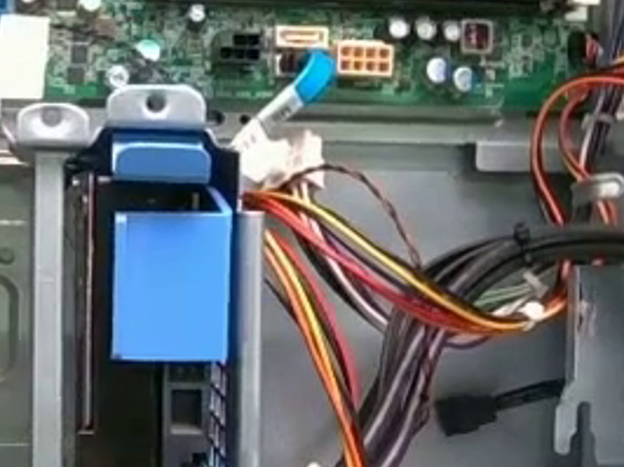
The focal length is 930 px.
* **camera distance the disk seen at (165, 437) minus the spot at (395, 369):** -11.4cm.
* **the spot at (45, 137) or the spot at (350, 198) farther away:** The spot at (350, 198).
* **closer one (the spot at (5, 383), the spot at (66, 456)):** The spot at (66, 456).
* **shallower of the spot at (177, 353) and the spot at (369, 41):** The spot at (177, 353).
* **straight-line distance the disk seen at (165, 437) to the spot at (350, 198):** 17.3cm.
